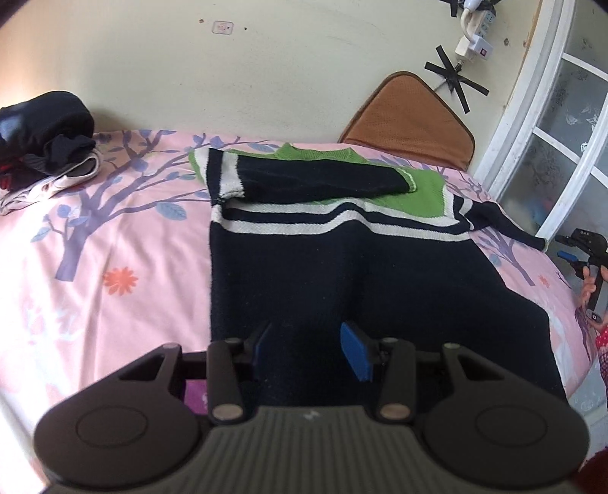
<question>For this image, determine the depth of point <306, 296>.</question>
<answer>Close to 22.8 cm.</answer>
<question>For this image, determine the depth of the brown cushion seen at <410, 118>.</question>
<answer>Close to 54.5 cm.</answer>
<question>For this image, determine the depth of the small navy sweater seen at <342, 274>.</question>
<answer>Close to 24.8 cm.</answer>
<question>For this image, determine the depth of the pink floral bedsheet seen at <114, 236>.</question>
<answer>Close to 22.9 cm.</answer>
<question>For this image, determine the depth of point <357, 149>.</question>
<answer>Close to 54.6 cm.</answer>
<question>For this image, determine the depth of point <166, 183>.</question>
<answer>Close to 31.9 cm.</answer>
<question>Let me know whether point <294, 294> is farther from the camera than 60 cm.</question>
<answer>Nope.</answer>
